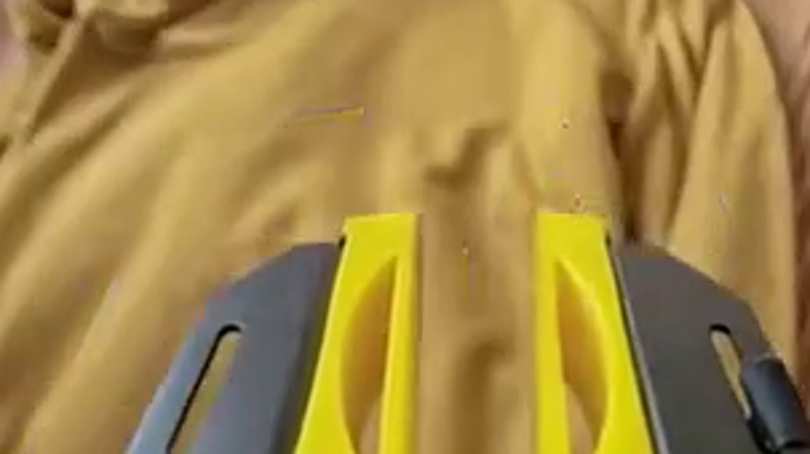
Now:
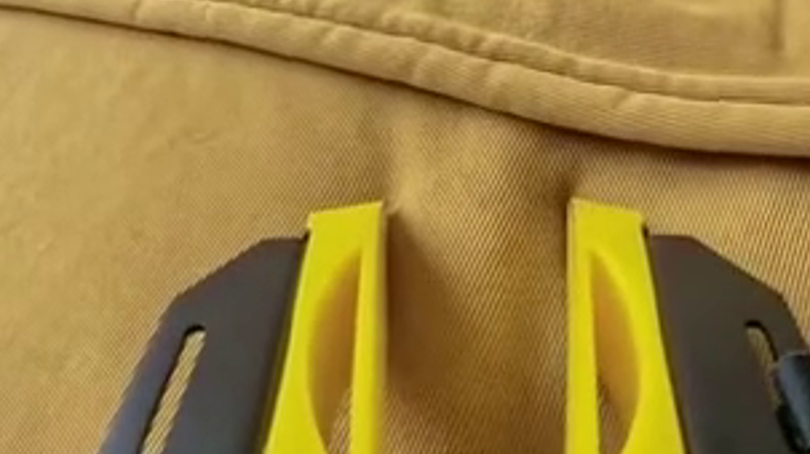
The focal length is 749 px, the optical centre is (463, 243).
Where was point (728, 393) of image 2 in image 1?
moved
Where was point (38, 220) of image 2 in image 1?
[107, 424]
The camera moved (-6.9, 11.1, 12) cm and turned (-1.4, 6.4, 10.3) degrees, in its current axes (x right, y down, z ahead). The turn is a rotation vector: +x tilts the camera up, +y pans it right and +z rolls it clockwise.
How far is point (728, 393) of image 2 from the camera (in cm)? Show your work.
Match in image 1: it moved, so can't triangulate
Estimated depth ≈ 8.7 cm
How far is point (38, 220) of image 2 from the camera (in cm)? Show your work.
Match in image 1: (107, 424)
Lens distortion: too large to triangulate
Estimated depth ≈ 17.7 cm
